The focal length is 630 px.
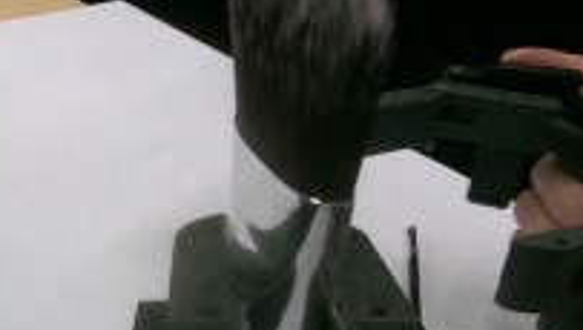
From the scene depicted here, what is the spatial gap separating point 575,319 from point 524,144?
0.271 feet

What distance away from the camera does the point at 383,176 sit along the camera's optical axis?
18.96 inches

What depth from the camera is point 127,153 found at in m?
0.389

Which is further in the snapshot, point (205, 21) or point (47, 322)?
point (205, 21)

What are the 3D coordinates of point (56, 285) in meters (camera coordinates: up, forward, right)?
(-0.055, 0.273, -0.109)

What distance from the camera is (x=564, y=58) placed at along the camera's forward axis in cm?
28.5

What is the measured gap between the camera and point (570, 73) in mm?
263

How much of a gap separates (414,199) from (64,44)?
0.297 metres

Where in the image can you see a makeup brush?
(302, 156)

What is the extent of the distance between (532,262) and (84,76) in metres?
0.372

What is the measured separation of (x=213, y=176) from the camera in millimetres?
402

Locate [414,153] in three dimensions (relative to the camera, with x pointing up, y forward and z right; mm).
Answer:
(8, 534, 99)

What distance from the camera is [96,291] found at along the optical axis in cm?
27.9

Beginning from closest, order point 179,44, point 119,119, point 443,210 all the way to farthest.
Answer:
point 119,119 < point 443,210 < point 179,44

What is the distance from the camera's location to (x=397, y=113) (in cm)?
25.2

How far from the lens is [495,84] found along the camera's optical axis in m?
0.265

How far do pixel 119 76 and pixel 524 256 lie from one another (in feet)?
1.225

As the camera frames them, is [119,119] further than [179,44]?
No
